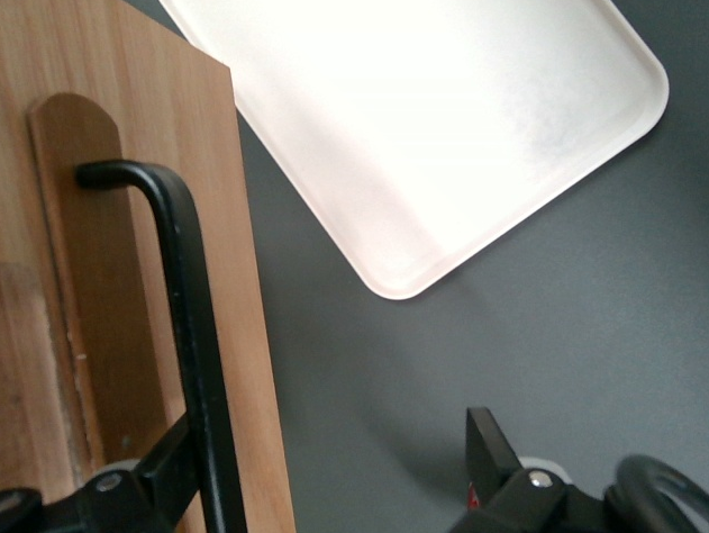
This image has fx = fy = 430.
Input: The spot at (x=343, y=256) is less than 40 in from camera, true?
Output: Yes
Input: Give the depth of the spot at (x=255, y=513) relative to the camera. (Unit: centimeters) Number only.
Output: 19.6
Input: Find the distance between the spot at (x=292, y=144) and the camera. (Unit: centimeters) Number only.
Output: 38.3
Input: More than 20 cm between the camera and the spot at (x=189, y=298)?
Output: No
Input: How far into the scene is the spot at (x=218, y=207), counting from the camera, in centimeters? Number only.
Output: 20.3
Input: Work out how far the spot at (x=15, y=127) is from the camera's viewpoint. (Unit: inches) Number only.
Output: 4.7
